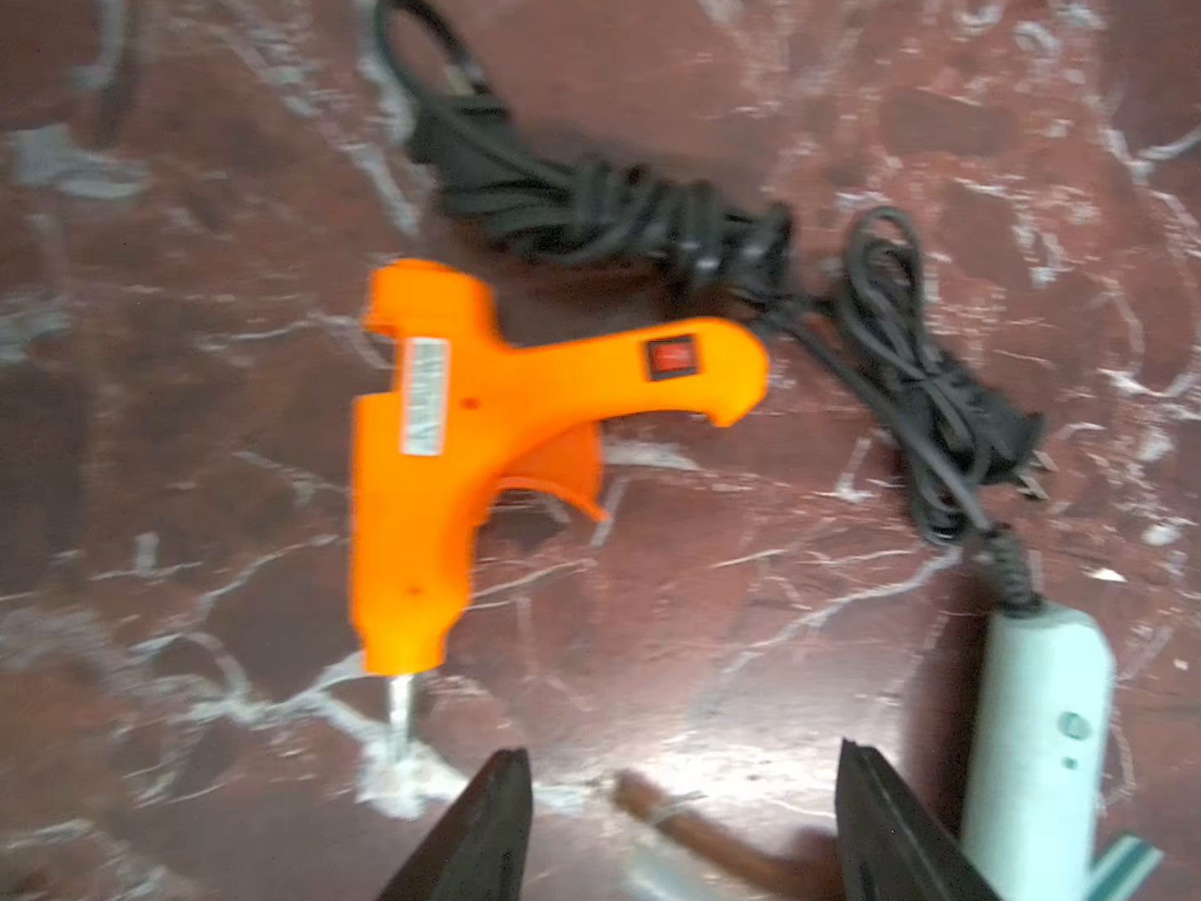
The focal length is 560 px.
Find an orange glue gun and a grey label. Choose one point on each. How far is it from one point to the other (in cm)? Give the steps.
Orange glue gun: pixel (481, 423), depth: about 14.6 cm
Grey label: pixel (427, 350), depth: about 14.6 cm
Gap in the image plane: about 2.3 cm
Depth gap = 14.6 - 14.6 = 0.0 cm
Distance = sqrt(gap in the image plane^2 + depth gap^2) = sqrt(2.3^2 + 0.0^2) = 2.3 cm
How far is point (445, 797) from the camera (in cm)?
16.9
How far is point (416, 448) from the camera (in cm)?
14.5
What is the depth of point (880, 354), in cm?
17.6
